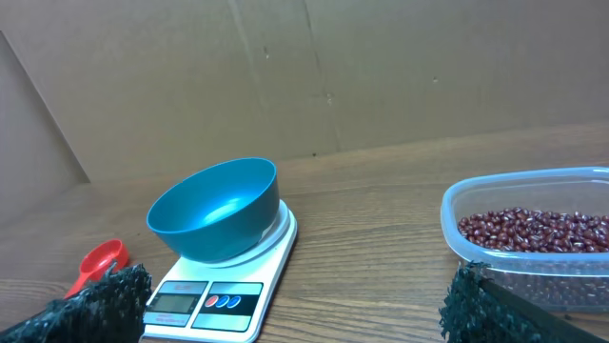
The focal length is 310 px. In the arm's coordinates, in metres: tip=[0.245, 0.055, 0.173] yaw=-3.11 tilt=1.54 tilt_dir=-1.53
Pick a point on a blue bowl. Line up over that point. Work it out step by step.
Blue bowl: at (197, 232)
Spot straight below the gripper: below the picture
Gap right in the picture ≈ -0.135 m
Gap up in the picture ≈ 0.184 m
Picture right, in the arm's axes = (cos(yaw), sin(yaw)) = (cos(-3.11), sin(-3.11)) = (-1.000, -0.032)
Picture up, in the arm's axes = (-sin(yaw), cos(yaw)) = (0.032, -1.000)
Move = gap right × picture right + gap up × picture up = -0.135 × (-1.000, -0.032) + 0.184 × (0.032, -1.000) = (0.141, -0.180) m
Target = tip + move = (0.245, 0.055) + (0.141, -0.180) = (0.386, -0.125) m
Distance to move = √(0.141² + (-0.180)²) = 0.229 m
Lined up to begin with (within 0.02 m)? 0.229 ≥ 0.02, so no
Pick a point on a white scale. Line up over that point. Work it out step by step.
White scale: at (207, 303)
Spot straight below the gripper: below the picture
Gap right in the picture ≈ -0.152 m
Gap up in the picture ≈ 0.166 m
Picture right, in the arm's axes = (cos(yaw), sin(yaw)) = (cos(-3.11), sin(-3.11)) = (-1.000, -0.032)
Picture up, in the arm's axes = (-sin(yaw), cos(yaw)) = (0.032, -1.000)
Move = gap right × picture right + gap up × picture up = -0.152 × (-1.000, -0.032) + 0.166 × (0.032, -1.000) = (0.157, -0.161) m
Target = tip + move = (0.245, 0.055) + (0.157, -0.161) = (0.402, -0.106) m
Distance to move = √(0.157² + (-0.161)²) = 0.225 m
Lined up to begin with (within 0.02 m)? 0.225 ≥ 0.02, so no
